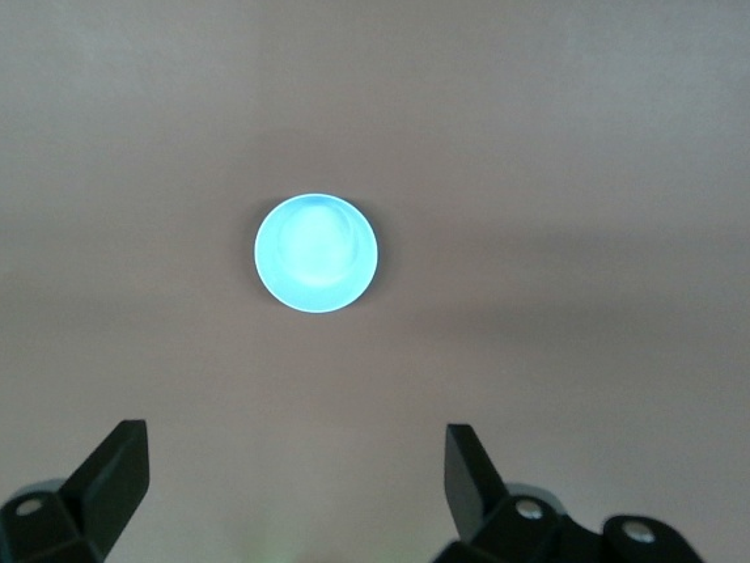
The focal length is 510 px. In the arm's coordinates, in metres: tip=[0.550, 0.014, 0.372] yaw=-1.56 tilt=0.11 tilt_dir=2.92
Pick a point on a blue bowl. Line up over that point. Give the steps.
Blue bowl: at (314, 241)
Spot straight below the gripper: (330, 226)
Error right in the picture ≈ -0.016 m
Error up in the picture ≈ -0.017 m
Picture right, in the arm's axes = (cos(yaw), sin(yaw)) = (cos(-1.56), sin(-1.56)) = (0.011, -1.000)
Picture up, in the arm's axes = (-sin(yaw), cos(yaw)) = (1.000, 0.011)
Move = error right × picture right + error up × picture up = -0.016 × (0.011, -1.000) + (-0.017) × (1.000, 0.011) = (-0.017, 0.016) m
Target = tip + move = (0.550, 0.014) + (-0.017, 0.016) = (0.533, 0.030) m
Distance to move = √((-0.017)² + 0.016²) = 0.023 m
Lined up already (within 0.02 m)? 0.023 ≥ 0.02, so no
